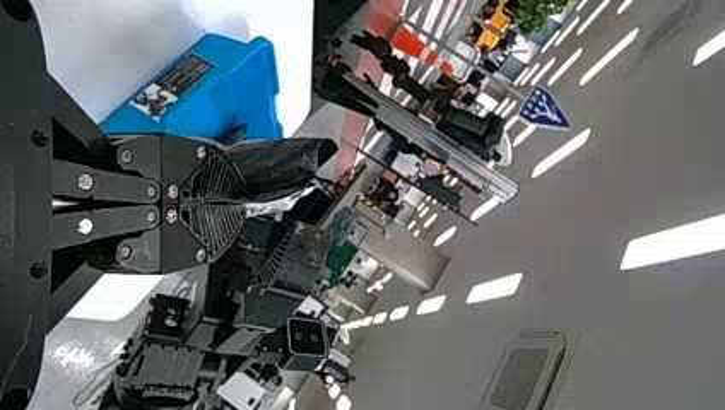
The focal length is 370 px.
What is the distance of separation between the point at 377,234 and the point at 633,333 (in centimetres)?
586.9

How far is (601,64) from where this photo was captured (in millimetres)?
6489

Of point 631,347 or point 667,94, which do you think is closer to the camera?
point 631,347

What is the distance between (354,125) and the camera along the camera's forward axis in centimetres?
491.4

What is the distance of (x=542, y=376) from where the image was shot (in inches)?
112.43

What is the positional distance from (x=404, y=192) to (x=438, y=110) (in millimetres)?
7640

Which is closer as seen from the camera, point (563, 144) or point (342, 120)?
point (342, 120)

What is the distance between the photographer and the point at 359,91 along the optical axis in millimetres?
2045

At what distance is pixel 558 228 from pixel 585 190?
0.525 metres

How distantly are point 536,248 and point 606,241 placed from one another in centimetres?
120.8

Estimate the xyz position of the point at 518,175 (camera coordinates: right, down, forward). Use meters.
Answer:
(2.847, -0.523, 6.739)

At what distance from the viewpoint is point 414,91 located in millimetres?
1879

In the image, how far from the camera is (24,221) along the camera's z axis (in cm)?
9.1

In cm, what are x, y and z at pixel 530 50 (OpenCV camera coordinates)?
(512.8, -469.4, 1122.4)

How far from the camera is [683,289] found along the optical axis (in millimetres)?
2179

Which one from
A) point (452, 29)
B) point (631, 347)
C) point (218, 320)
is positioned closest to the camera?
point (218, 320)

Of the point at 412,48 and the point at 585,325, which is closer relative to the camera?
the point at 585,325

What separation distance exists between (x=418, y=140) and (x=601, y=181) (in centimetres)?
300.4

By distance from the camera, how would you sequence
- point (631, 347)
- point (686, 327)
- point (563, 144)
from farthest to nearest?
point (563, 144) → point (631, 347) → point (686, 327)

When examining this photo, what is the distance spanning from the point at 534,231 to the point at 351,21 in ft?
12.788

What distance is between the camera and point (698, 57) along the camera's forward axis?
11.875ft

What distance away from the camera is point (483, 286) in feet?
16.813

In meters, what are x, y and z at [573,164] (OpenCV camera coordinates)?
(2.824, -0.522, 4.930)
